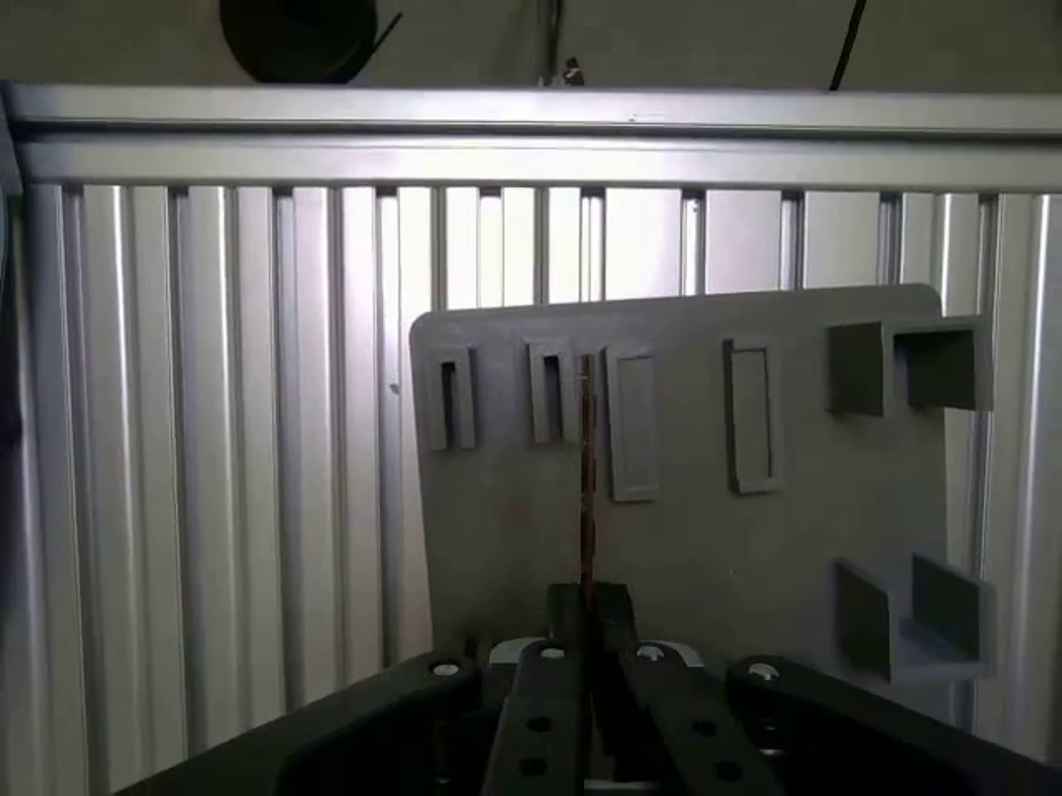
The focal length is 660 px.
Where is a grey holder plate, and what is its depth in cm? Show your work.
Position in the image: (742, 480)
Endpoints: (423, 506), (944, 478)
Span in the image = sqrt((944 - 423)^2 + (506 - 478)^2) = 522 px
Real span ≈ 20.5 cm
Depth = focal length * real span / span in the image = 660 * 20.5 / 522 = 25.9 cm
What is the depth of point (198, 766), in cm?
7.9
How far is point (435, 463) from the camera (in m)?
0.249
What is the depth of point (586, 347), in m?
0.246
